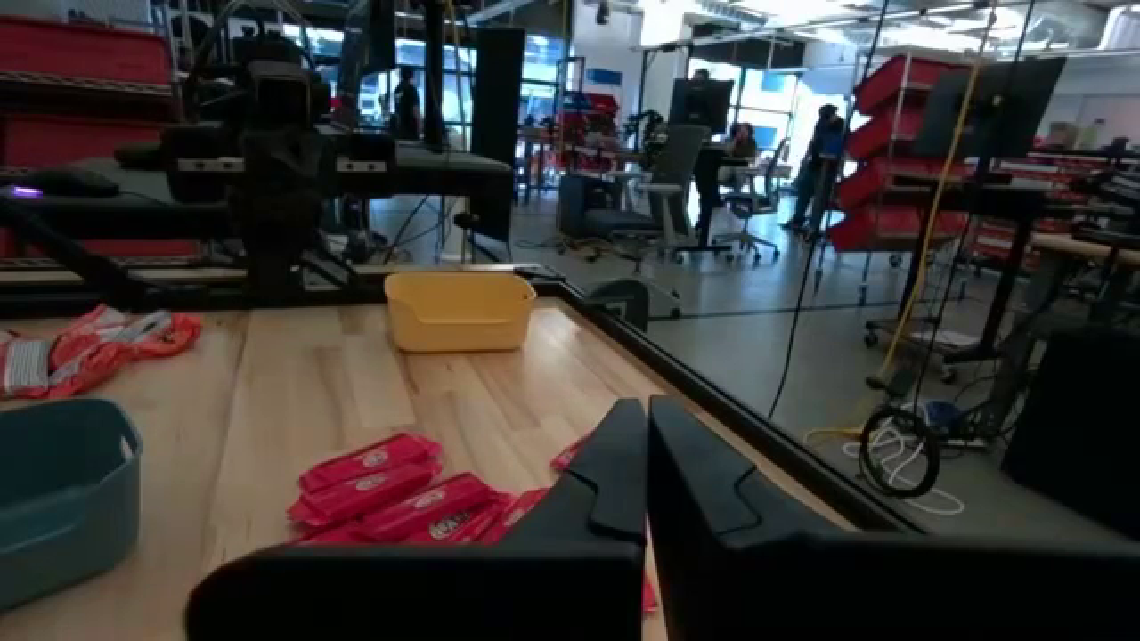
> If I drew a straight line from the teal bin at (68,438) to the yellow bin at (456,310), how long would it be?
Approximately 0.330 m
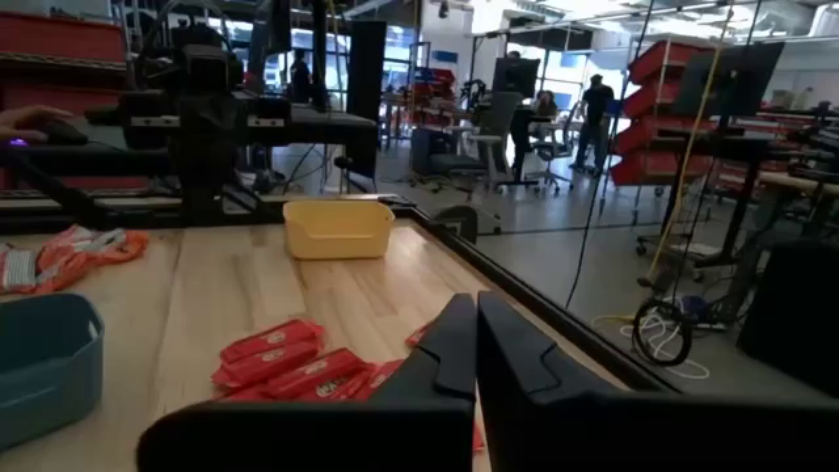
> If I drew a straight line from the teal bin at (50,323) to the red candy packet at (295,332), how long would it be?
Approximately 0.188 m
